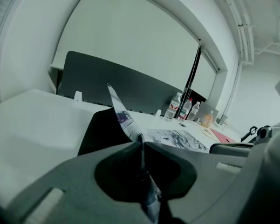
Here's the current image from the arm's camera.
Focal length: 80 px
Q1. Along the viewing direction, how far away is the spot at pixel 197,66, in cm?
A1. 85.4

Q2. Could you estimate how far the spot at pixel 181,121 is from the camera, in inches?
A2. 27.1

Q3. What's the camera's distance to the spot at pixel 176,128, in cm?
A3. 53.2

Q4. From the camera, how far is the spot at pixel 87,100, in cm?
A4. 41.3

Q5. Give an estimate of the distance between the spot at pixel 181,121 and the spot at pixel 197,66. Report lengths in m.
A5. 0.821

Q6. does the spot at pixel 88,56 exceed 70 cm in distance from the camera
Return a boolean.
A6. false

